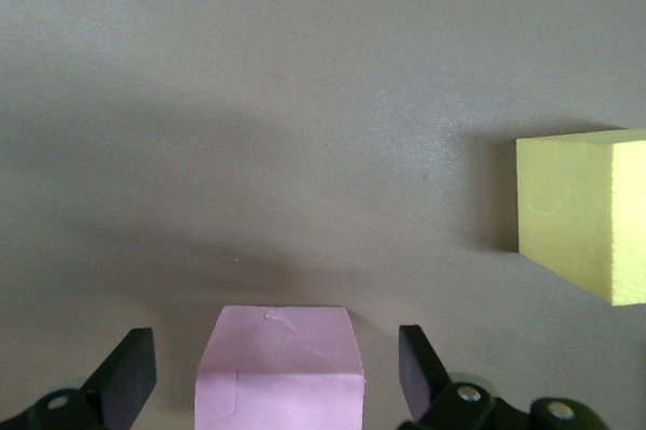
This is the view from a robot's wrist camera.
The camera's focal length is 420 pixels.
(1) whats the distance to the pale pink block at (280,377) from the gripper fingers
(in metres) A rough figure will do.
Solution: approximately 0.02 m
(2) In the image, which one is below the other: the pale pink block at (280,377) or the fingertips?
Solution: the pale pink block at (280,377)
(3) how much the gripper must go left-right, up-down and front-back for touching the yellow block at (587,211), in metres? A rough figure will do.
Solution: 0.12 m right, 0.05 m up and 0.00 m forward
